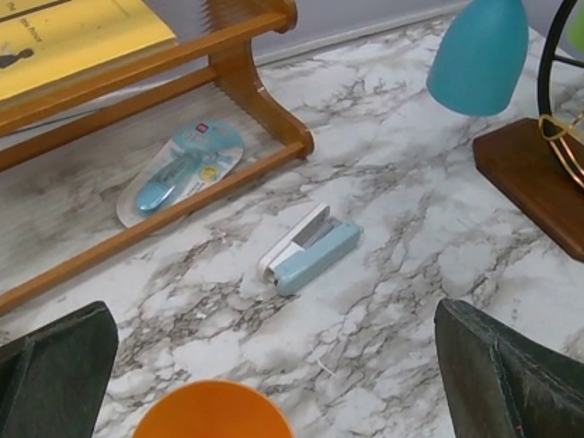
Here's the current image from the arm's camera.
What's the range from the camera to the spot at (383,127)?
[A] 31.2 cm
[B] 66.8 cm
[B] 66.8 cm
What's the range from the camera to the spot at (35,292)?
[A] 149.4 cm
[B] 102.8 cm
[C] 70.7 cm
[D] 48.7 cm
[D] 48.7 cm
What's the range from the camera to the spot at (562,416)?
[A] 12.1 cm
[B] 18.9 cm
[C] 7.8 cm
[C] 7.8 cm
